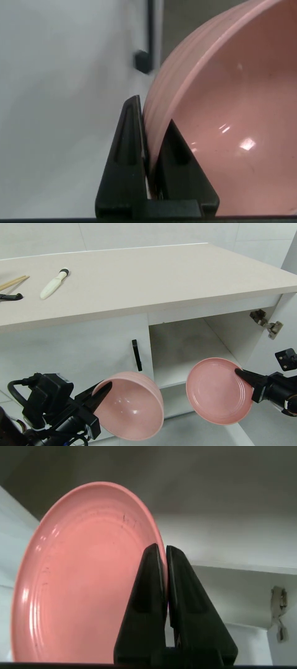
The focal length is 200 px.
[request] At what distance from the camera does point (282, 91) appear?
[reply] 16.0 centimeters
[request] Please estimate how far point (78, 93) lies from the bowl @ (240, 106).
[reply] 13.4 centimeters
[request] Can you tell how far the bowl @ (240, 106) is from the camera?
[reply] 16.5 centimeters
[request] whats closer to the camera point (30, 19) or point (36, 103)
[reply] point (30, 19)
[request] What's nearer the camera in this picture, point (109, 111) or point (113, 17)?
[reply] point (113, 17)
